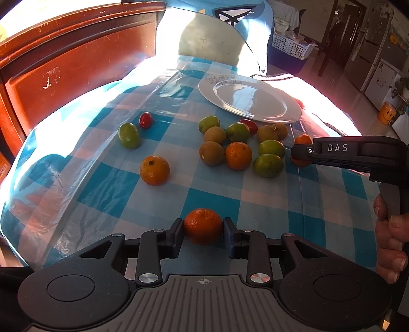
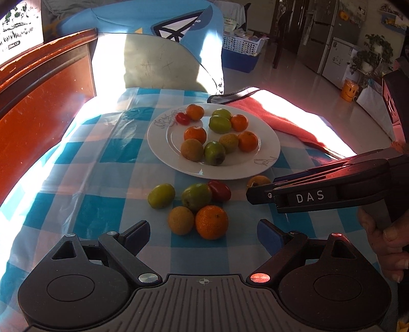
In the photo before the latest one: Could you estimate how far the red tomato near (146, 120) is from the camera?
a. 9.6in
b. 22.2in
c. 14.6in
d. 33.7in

a

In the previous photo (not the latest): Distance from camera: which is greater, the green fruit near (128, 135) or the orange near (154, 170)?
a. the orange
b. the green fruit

b

